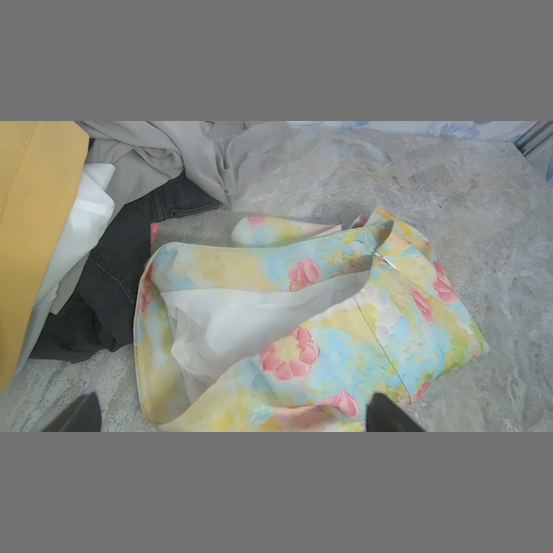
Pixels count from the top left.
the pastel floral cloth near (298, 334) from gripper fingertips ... 0.162 m.
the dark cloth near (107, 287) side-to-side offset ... Left by 0.106 m.
